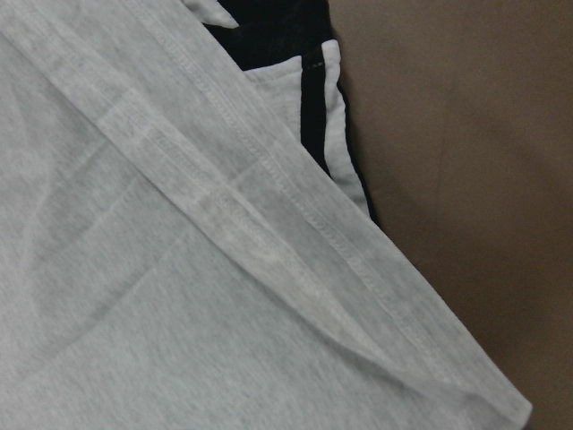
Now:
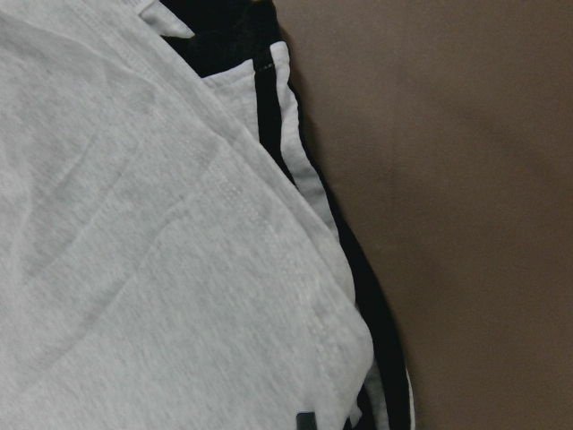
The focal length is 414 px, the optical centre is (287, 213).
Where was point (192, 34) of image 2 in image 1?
[235, 24]
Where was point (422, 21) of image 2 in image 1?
[480, 31]
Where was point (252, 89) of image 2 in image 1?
[297, 87]
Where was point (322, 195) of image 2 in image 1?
[363, 204]
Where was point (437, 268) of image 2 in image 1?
[476, 285]
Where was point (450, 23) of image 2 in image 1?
[510, 35]
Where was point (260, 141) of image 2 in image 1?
[302, 143]
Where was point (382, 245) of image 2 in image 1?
[421, 257]
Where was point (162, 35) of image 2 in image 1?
[204, 23]
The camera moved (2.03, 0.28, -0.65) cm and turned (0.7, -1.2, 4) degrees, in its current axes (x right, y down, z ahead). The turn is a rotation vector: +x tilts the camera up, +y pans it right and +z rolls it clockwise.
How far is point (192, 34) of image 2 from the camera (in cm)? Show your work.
In image 1: (235, 24)
Lens distortion: small
With the camera's turn undone = (235, 24) rotated by (-0.7, 1.2, -4) degrees = (231, 34)
Parallax in x = 231 - 192 = 39 px
Pixels from centre = 231 - 287 = -56 px
Depth = (focal length · move right - pixels from centre · move ahead) / parallax = (414 · 2.03 - (-56) · (-0.65)) / 39 = (840.42 - 36.4) / 39 = 804.02 / 39 = 20.6 cm
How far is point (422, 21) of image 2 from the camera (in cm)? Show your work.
In image 1: (480, 31)
Lens distortion: small
With the camera's turn undone = (480, 31) rotated by (-0.7, 1.2, -4) degrees = (476, 22)
Parallax in x = 476 - 422 = 54 px
Pixels from centre = 476 - 287 = 189 px
Depth = (focal length · move right - pixels from centre · move ahead) / parallax = (414 · 2.03 - 189 · (-0.65)) / 54 = (840.42 - (-122.85)) / 54 = 963.27 / 54 = 17.8 cm
